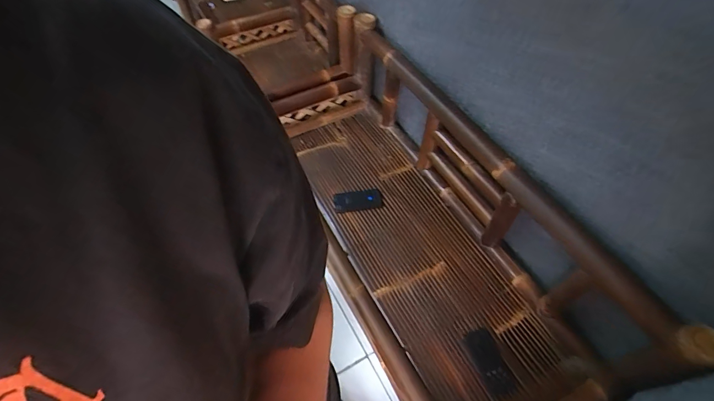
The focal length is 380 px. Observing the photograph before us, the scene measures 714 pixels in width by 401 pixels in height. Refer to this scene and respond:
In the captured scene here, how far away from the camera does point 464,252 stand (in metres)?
1.126

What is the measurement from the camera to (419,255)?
113.3cm

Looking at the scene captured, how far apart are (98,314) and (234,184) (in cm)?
6.6

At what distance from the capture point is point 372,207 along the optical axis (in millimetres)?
1252

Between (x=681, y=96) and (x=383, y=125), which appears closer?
(x=681, y=96)

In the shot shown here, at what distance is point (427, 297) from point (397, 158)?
0.513 metres

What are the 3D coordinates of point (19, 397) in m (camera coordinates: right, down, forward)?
(-0.107, 0.063, 0.119)

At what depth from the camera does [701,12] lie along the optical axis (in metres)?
0.529

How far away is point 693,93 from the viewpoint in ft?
1.885

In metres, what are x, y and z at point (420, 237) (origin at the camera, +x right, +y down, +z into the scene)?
(0.198, 0.115, 1.175)

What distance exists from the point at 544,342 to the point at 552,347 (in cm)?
2.0

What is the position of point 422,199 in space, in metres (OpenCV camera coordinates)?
(0.218, -0.003, 1.252)

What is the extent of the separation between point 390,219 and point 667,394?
765mm

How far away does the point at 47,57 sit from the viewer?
11.9cm

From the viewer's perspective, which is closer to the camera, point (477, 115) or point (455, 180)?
point (477, 115)

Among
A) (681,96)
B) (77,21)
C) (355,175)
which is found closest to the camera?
(77,21)

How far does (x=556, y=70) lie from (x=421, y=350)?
0.734 meters

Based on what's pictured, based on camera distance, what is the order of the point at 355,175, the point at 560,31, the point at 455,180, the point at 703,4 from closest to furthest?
the point at 703,4 → the point at 560,31 → the point at 455,180 → the point at 355,175

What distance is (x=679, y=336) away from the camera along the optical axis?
2.208 feet

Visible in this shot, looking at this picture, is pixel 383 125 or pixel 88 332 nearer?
pixel 88 332

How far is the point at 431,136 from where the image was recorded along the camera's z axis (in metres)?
1.180

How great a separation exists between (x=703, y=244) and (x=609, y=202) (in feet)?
0.543

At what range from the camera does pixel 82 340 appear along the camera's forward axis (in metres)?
0.130
